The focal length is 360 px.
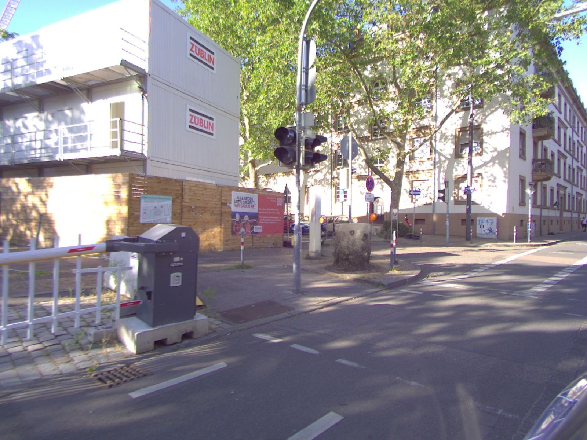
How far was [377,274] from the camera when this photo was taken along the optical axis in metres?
9.31

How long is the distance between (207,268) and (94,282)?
2.80m

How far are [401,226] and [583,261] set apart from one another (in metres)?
11.1

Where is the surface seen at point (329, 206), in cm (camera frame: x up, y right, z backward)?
(120, 328, -3374)

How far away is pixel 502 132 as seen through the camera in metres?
24.1

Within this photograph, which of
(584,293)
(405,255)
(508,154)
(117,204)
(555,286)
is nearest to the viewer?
(584,293)

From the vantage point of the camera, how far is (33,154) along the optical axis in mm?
15027

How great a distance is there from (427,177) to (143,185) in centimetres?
2215

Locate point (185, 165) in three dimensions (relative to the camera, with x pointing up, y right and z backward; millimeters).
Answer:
(2088, -4305, -14254)

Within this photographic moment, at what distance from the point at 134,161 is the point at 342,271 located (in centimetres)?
829

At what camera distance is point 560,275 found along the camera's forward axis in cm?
987

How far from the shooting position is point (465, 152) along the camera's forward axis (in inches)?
1020

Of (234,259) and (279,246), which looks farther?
(279,246)

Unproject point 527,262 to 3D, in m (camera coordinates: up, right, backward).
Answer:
(-1.37, 7.83, -12.63)

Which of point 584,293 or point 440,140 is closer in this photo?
point 584,293

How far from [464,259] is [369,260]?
525 cm

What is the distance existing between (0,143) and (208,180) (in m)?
9.80

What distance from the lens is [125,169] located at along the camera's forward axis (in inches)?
505

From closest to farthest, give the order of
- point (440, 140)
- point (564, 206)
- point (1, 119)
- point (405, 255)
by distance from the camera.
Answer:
point (405, 255), point (1, 119), point (440, 140), point (564, 206)

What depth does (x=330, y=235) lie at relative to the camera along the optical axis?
1090cm

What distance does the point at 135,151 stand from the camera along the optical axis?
12.0 meters

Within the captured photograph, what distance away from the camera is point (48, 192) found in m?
12.8

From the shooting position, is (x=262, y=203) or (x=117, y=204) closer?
(x=117, y=204)
